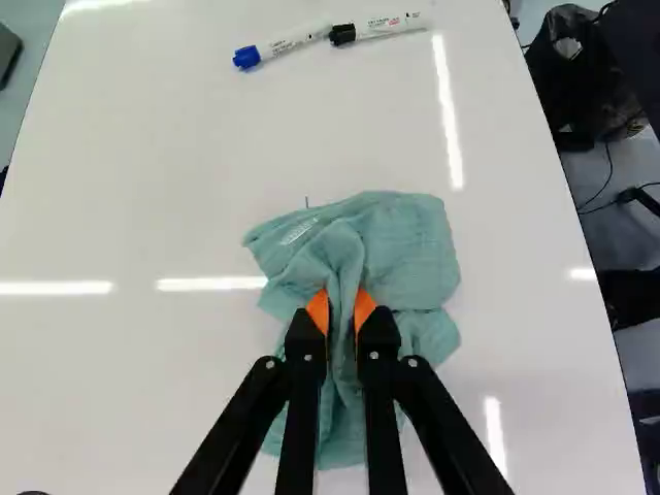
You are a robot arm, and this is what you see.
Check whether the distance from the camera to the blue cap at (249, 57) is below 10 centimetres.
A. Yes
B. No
B. No
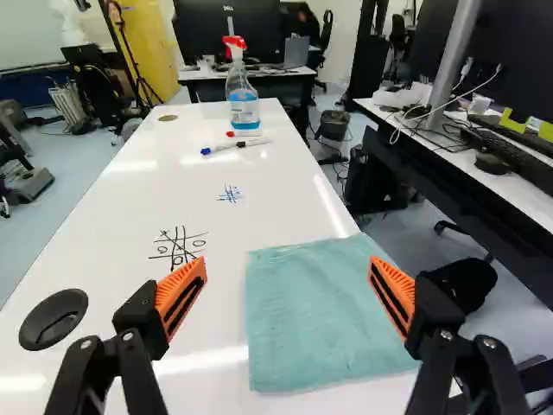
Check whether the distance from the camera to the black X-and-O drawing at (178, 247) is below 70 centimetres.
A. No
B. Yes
B. Yes
